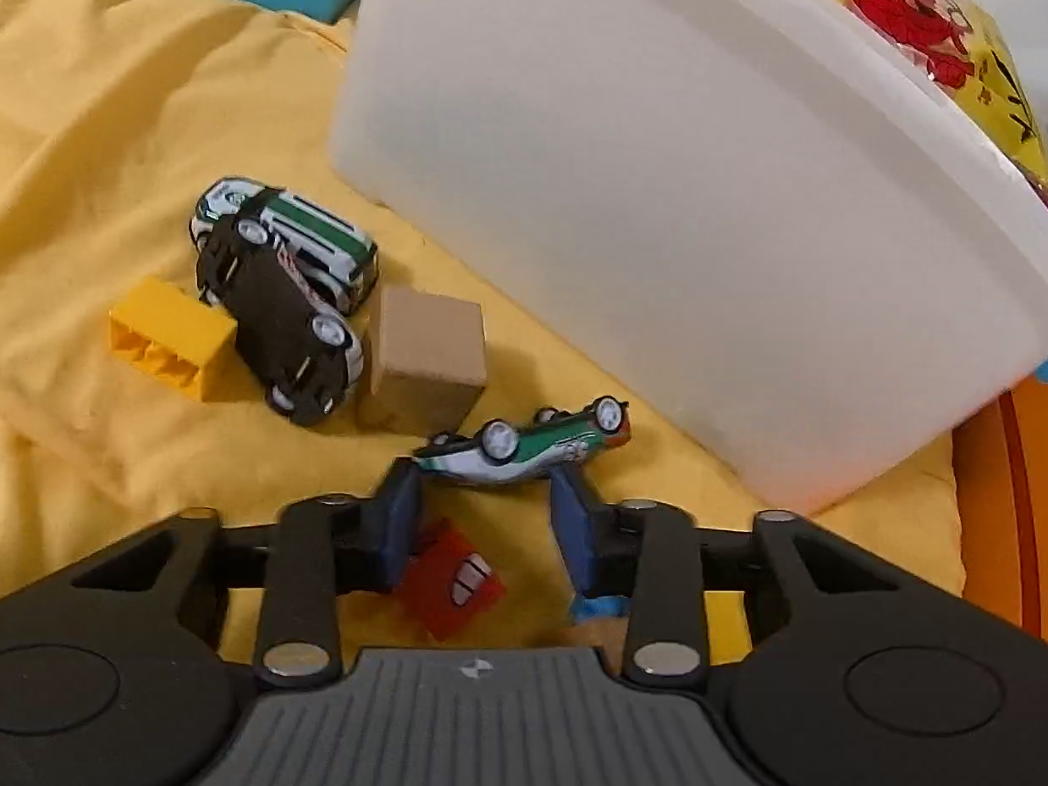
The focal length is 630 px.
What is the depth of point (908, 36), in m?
0.330
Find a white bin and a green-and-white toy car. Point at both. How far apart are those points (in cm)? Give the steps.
White bin: at (664, 199), depth ≈ 16.8 cm
Green-and-white toy car: at (528, 446), depth ≈ 15.6 cm
Offset across the image ≈ 7.6 cm
Depth offset = 16.8 - 15.6 = 1.2 cm
Distance = √(offset across the image² + depth offset²) = √(7.6² + 1.2²) = 7.7 cm
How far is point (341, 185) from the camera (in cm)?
22.7
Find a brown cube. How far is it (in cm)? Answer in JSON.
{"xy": [428, 360], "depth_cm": 15.9}
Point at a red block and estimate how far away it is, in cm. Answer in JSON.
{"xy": [452, 584], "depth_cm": 14.2}
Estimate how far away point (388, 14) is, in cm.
18.0
